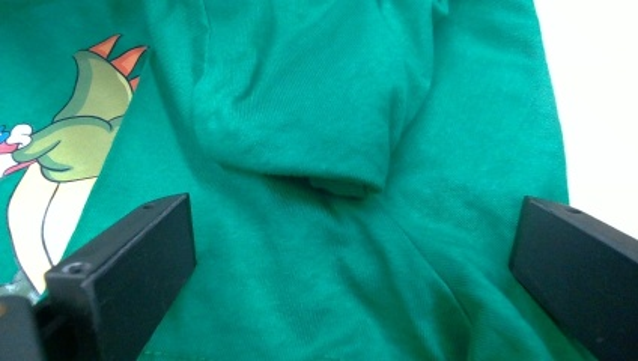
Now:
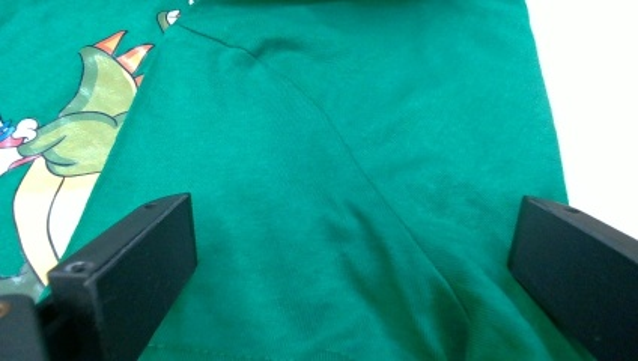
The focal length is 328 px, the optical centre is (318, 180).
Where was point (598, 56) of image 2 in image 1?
[589, 104]
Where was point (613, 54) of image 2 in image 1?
[605, 102]
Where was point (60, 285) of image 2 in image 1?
on the gripper
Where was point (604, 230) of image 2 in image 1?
on the gripper
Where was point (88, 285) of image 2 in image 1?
on the gripper
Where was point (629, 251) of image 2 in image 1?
on the gripper
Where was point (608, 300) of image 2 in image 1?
on the gripper
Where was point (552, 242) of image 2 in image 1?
on the gripper
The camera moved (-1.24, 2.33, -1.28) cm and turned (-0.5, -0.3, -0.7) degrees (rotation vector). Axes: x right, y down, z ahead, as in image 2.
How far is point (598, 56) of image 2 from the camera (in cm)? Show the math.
Same point in image 1: (589, 104)
Lens distortion: small
Without the rotation = (589, 104) rotated by (0.5, 0.3, 0.7) degrees = (593, 104)
Disparity in y = 104 - 56 = 48 px
Pixels from centre = 104 - 180 = -76 px
Depth = (focal length × move down - pixels from centre × move ahead) / disparity = (328 × 2.33 - (-76) × (-1.28)) / 48 = (764.24 - 97.28) / 48 = 666.96 / 48 = 13.9 cm
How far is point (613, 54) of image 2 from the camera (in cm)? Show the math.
Same point in image 1: (605, 102)
Lens distortion: small
Without the rotation = (605, 102) rotated by (0.5, 0.3, 0.7) degrees = (610, 102)
Disparity in y = 102 - 54 = 48 px
Pixels from centre = 102 - 180 = -78 px
Depth = (focal length × move down - pixels from centre × move ahead) / disparity = (328 × 2.33 - (-78) × (-1.28)) / 48 = (764.24 - 99.84) / 48 = 664.4 / 48 = 13.8 cm
